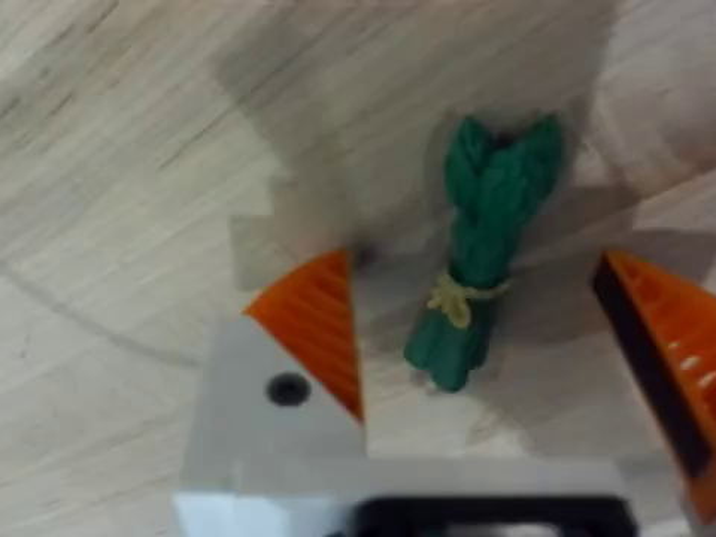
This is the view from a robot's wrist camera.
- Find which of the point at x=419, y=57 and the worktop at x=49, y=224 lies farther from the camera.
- The worktop at x=49, y=224.
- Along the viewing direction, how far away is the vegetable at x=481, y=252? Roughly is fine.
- 18 cm.
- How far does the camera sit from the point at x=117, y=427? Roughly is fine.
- 24 cm.
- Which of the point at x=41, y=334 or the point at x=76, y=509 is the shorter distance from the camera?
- The point at x=41, y=334.
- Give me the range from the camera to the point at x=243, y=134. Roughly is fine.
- 18 cm.
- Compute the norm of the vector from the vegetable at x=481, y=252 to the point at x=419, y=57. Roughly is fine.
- 6 cm.
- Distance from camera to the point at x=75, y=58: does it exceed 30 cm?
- No.
